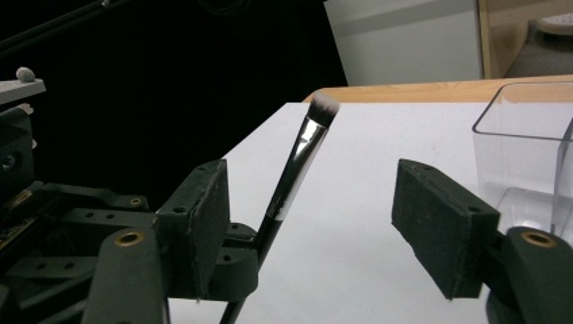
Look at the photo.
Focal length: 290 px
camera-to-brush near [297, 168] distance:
101 millimeters
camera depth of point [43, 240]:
129 millimeters
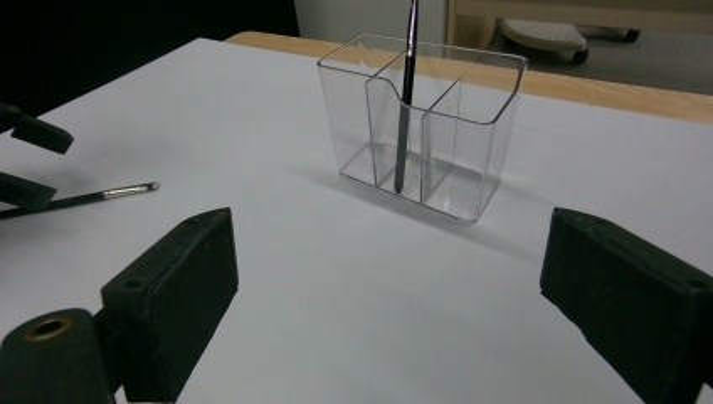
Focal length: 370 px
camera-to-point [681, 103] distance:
370 millimeters
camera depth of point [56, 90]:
1094 millimeters
